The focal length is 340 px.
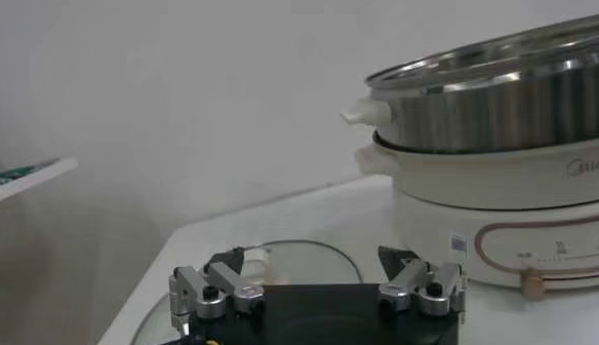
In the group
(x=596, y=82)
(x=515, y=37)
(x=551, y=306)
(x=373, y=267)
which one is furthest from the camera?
(x=515, y=37)

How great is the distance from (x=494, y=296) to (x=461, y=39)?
1.703 feet

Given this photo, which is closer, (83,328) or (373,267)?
(373,267)

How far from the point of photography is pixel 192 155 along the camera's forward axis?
0.708m

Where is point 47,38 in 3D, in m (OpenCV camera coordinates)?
(-0.481, -0.255, 0.631)

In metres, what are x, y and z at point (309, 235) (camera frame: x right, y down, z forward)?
(0.016, 0.102, 0.550)

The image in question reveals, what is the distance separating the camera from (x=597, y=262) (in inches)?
11.45

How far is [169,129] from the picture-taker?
0.690m

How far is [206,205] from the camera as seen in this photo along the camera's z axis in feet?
2.438

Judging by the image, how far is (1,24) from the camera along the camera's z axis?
2.036 feet

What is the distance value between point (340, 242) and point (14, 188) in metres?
0.462

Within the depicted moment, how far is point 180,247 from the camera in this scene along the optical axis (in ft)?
2.101

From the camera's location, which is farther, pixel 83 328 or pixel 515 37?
pixel 83 328

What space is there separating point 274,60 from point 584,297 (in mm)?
571

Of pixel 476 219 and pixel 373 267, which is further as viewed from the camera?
pixel 373 267

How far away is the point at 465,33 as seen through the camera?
0.660m

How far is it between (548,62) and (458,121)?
0.072 meters

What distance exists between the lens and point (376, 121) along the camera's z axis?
36.4cm

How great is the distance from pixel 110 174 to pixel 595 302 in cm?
78.9

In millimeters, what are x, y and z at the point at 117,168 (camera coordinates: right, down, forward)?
(-389, -8, 710)

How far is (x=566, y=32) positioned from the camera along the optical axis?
43.9cm

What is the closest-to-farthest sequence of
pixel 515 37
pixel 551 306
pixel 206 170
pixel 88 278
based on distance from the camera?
pixel 551 306
pixel 515 37
pixel 206 170
pixel 88 278

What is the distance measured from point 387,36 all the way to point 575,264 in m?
0.502
